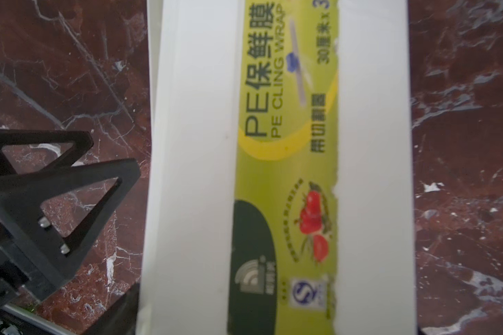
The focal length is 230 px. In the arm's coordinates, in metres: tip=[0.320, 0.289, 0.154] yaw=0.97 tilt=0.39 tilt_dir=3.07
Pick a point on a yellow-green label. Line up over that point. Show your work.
Yellow-green label: at (282, 301)
Going straight down, the gripper lands at: (285, 196)
Gap right in the picture ≈ 0.009 m
Gap up in the picture ≈ 0.018 m (measured in the arm's xy plane; from this camera angle, the point appears below the landing spot)
Picture right, in the arm's axes = (cos(yaw), sin(yaw)) = (cos(0.97), sin(0.97)) = (0.565, 0.825)
Picture up, in the arm's axes = (-sin(yaw), cos(yaw)) = (-0.825, 0.565)
Move = gap right × picture right + gap up × picture up = 0.009 × (0.565, 0.825) + 0.018 × (-0.825, 0.565) = (-0.010, 0.018) m
Target = tip + move = (0.320, 0.289) + (-0.010, 0.018) = (0.310, 0.307) m
Distance to move = √((-0.010)² + 0.018²) = 0.021 m
Lined up already (within 0.02 m)? 0.021 ≥ 0.02, so no
